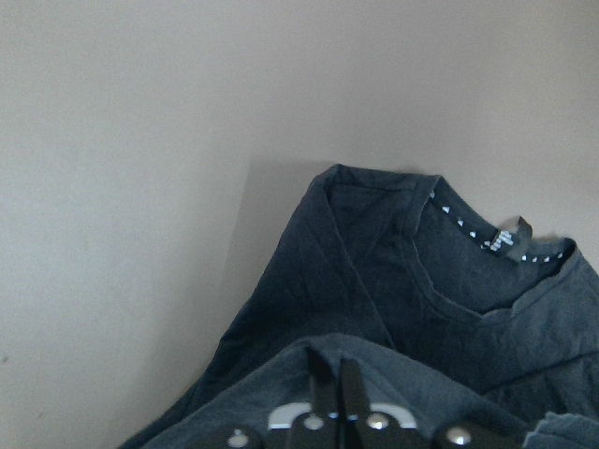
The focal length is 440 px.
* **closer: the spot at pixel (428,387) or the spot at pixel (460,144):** spot at pixel (428,387)
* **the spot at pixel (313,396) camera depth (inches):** 5.0
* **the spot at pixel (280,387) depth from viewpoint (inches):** 6.4
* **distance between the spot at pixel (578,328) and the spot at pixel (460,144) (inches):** 8.2
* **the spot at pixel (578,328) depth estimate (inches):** 16.2
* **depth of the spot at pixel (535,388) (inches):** 14.8
